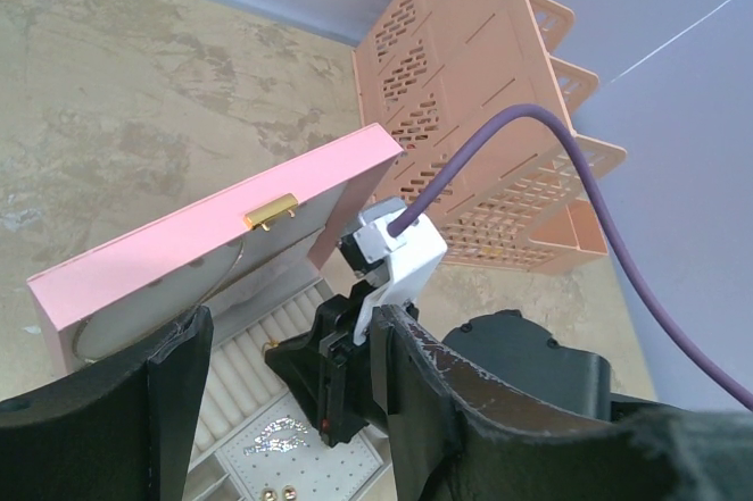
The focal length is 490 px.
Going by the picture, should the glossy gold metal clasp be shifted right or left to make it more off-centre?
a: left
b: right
a: left

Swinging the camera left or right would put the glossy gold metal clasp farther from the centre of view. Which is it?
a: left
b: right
b: right

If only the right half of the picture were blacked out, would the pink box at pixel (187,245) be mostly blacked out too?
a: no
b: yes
a: no

